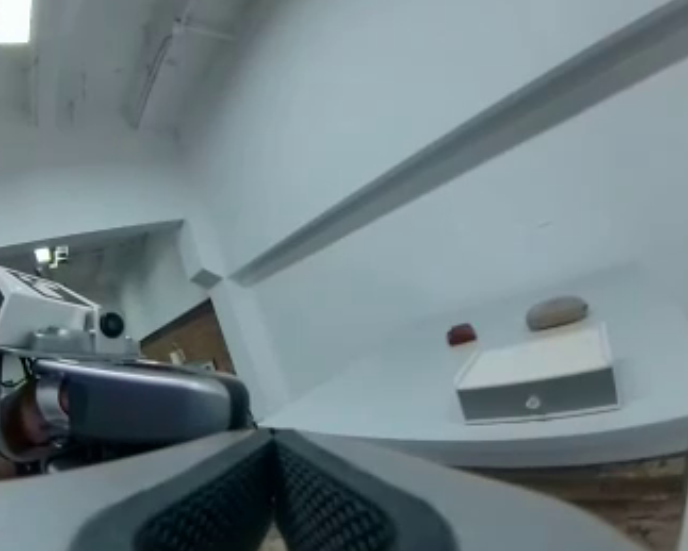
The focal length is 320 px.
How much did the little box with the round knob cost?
The photo can't tell me what the box cost.
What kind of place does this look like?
It looks like an indoor space with plain pale walls and a high ceiling, with a white surface holding a few items.
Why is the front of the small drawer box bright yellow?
The front of the drawer box is actually grey, not yellow.
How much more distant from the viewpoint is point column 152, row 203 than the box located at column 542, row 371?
Around 1.92 m deeper.
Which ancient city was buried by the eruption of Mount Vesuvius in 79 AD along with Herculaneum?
Pompeii was buried along with Herculaneum in that eruption.
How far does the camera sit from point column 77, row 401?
0.10 m or so.
